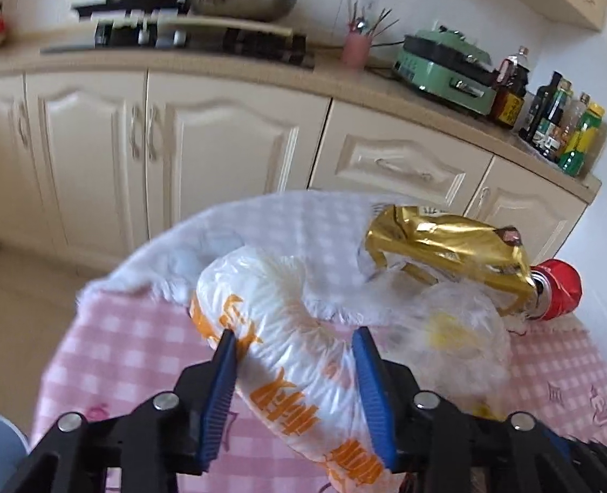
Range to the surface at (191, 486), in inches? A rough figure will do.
5
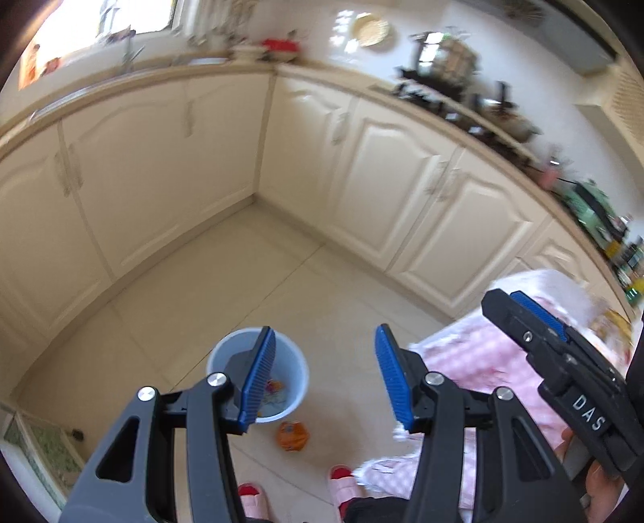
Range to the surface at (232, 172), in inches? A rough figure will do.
41
